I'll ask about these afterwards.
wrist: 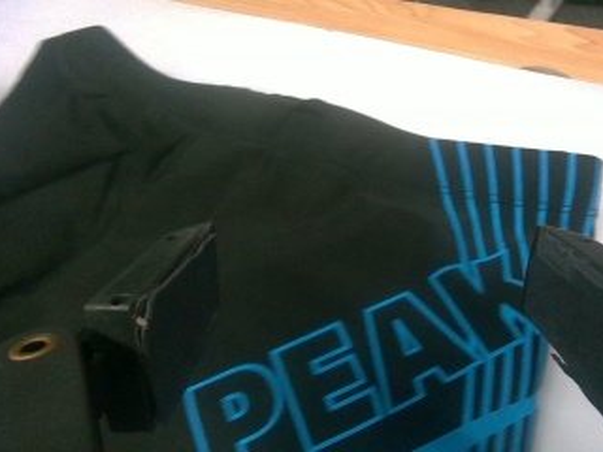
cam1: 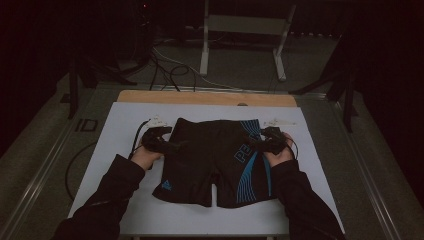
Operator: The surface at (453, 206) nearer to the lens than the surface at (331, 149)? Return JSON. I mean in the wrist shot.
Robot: {"result": true}
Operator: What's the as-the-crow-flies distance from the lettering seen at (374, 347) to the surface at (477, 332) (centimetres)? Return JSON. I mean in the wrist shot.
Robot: {"result_cm": 3.8}
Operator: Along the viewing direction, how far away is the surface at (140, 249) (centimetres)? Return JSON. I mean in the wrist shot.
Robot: {"result_cm": 19.7}
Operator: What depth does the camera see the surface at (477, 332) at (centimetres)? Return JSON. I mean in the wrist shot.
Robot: {"result_cm": 14.3}
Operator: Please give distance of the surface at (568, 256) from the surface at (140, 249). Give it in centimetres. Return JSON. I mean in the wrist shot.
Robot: {"result_cm": 17.5}
